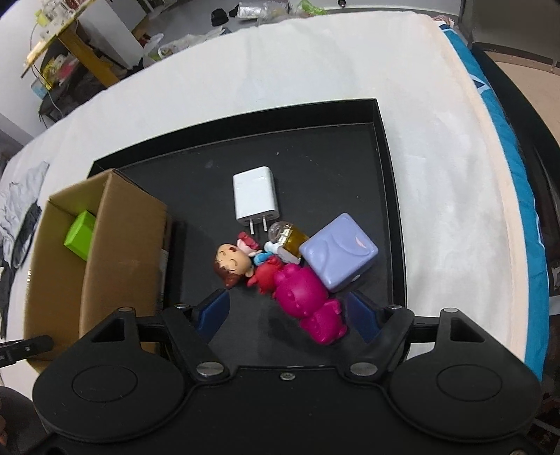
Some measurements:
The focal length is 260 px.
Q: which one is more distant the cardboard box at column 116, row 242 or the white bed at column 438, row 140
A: the white bed
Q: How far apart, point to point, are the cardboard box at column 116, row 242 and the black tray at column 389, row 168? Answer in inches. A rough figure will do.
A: roughly 9 inches
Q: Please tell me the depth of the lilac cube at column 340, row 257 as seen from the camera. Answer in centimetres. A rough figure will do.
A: roughly 17 centimetres
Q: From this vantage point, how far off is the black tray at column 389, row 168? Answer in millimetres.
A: roughly 200 millimetres
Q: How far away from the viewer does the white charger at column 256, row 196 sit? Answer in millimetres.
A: roughly 229 millimetres
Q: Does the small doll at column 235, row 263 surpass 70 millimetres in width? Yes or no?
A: no
